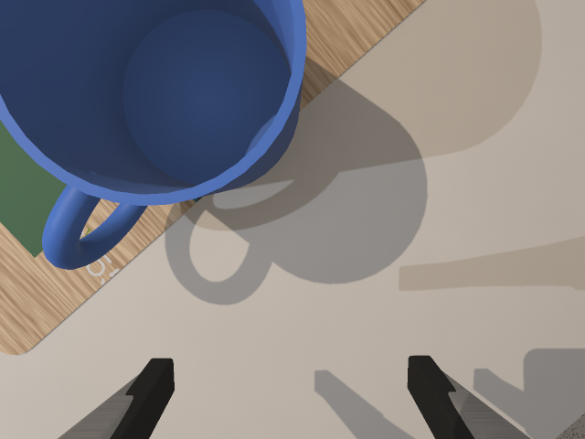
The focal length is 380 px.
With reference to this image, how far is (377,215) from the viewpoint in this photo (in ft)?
0.604

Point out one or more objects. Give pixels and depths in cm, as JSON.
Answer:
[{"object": "mug", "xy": [146, 102], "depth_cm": 17.3}]

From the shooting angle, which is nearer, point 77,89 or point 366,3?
point 77,89

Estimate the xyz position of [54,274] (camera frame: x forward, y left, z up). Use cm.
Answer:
(18.7, 11.7, -2.7)

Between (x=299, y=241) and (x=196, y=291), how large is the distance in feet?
0.186

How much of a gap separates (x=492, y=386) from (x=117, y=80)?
23.2 cm

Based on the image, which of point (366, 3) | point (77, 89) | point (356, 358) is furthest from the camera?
point (356, 358)

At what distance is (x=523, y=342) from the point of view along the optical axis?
19.2cm

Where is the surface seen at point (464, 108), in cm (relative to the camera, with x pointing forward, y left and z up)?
(17.8, -8.1, 5.2)

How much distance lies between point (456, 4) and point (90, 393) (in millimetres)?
259

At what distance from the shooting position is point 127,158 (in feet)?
0.498

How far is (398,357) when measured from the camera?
0.192 meters

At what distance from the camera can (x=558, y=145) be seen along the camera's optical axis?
0.180 m

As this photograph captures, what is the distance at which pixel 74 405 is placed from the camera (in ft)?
0.641

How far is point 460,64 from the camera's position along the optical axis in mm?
176

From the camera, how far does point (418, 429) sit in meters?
0.197

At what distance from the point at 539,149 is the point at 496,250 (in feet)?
0.169
